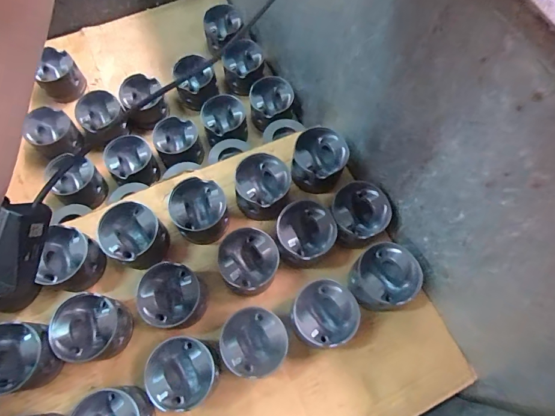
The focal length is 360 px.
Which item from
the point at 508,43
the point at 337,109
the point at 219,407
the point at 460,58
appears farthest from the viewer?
the point at 337,109

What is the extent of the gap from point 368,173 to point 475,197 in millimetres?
209

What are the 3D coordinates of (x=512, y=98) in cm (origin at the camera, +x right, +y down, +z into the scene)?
(20.0, -9.4, 31.4)

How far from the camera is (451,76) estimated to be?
1.187ft

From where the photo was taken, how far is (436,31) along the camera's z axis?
0.359m

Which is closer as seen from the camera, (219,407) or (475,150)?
(475,150)

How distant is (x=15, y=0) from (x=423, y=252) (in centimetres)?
52.7

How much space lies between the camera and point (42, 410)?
0.476 meters

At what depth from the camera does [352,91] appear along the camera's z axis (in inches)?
21.26

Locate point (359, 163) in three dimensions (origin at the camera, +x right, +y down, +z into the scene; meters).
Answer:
(0.137, -0.074, 0.606)

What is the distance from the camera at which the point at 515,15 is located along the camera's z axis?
287 mm

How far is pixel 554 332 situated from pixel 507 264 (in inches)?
2.92

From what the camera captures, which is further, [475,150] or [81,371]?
[81,371]

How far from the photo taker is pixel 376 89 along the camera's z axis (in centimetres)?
48.4

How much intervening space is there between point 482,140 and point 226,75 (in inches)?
22.64

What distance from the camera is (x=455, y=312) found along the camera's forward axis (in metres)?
0.510

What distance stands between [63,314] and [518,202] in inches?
21.71

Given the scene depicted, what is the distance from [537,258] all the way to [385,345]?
25.5 centimetres

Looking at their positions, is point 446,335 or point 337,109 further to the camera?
point 337,109

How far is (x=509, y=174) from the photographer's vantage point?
34.9 cm

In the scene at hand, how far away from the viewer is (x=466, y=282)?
471mm

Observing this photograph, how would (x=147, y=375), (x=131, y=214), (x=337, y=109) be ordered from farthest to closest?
1. (x=337, y=109)
2. (x=131, y=214)
3. (x=147, y=375)

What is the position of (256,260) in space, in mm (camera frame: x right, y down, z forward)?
(-33, 79, 545)
